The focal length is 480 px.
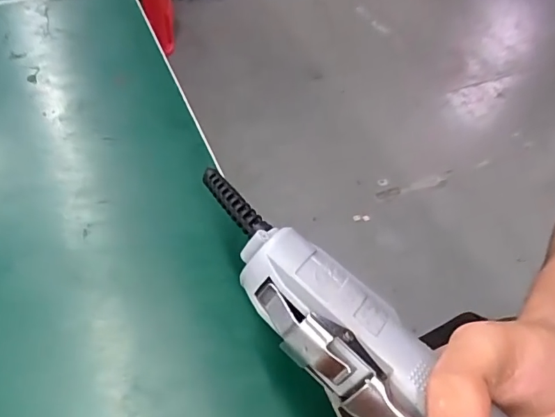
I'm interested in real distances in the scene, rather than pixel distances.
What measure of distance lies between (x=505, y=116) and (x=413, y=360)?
182.4cm

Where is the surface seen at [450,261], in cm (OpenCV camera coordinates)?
(43.0, 13.7, 121.6)

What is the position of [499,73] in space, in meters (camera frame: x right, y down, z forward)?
(0.842, -0.505, 1.913)

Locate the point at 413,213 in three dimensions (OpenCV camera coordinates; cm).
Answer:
(37.0, 1.7, 134.1)

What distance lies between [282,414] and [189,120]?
0.214 metres

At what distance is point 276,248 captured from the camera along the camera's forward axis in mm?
188

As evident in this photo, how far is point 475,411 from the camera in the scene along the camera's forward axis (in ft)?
0.512

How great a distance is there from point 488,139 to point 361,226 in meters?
0.776

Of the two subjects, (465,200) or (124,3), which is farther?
(465,200)

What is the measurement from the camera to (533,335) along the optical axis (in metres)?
0.191

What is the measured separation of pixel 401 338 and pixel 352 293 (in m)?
0.025

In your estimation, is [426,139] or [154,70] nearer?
[154,70]

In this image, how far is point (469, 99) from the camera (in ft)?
5.736

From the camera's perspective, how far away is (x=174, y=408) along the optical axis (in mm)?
216

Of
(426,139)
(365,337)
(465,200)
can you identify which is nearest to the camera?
(365,337)

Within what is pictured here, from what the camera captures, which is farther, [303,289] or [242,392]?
[242,392]

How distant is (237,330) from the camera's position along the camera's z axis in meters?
0.247

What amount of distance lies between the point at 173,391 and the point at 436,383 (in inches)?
4.78

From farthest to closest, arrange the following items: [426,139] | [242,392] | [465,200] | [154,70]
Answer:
[426,139], [465,200], [154,70], [242,392]

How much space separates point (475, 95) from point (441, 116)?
0.469 ft

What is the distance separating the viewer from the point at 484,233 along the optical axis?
1.298 meters

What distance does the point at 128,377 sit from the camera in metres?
0.223

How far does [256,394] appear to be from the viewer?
0.225m
